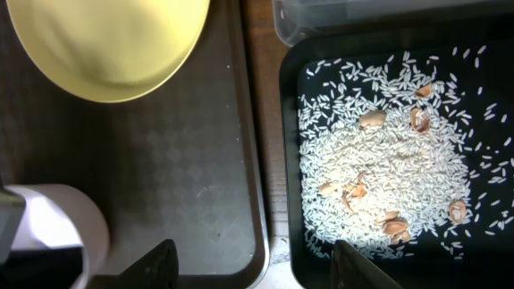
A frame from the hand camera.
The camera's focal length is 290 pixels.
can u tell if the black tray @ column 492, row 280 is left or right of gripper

right

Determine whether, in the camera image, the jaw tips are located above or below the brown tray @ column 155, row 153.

below

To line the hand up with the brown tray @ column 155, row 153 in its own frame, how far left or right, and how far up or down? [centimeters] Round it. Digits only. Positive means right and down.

(-9, 3)

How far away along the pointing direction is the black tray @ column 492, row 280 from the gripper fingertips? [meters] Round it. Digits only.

0.09

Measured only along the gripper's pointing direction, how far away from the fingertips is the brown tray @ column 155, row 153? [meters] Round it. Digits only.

0.17

